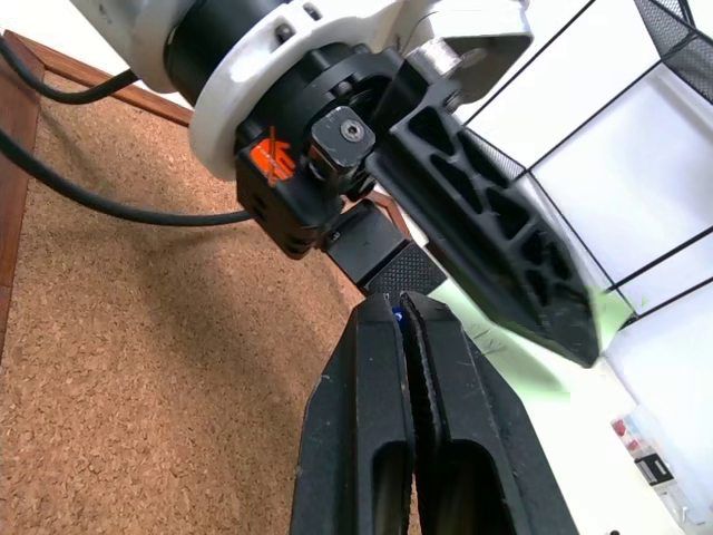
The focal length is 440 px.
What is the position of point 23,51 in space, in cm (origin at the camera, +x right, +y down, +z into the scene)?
(-15.6, -10.3, 20.7)

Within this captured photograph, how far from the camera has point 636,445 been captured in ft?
1.432

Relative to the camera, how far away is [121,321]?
160 mm

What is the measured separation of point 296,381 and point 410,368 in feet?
0.439

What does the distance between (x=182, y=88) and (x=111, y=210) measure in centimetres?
7.6

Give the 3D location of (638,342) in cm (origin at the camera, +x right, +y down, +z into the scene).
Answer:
(36.7, 9.7, 55.3)

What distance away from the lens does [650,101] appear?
58.8 centimetres

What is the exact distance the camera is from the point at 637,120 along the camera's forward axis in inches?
23.42

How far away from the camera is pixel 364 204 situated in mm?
169

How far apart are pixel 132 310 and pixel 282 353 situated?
6.8cm

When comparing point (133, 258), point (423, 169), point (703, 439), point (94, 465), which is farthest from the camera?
point (703, 439)

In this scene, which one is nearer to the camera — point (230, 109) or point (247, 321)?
point (230, 109)

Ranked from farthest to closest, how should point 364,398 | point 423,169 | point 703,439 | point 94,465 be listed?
point 703,439, point 94,465, point 423,169, point 364,398

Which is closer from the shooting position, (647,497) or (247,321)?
(247,321)

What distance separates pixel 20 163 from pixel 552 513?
19.1cm

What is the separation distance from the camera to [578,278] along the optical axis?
0.103 m

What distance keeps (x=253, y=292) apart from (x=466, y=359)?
0.518ft

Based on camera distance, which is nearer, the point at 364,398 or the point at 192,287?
the point at 364,398

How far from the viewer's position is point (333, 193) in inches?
4.52

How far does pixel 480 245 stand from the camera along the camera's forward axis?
4.12 inches

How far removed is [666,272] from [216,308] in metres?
0.577

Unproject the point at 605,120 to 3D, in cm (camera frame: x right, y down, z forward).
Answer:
(36.6, -20.9, 62.4)

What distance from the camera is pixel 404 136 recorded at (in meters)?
0.106
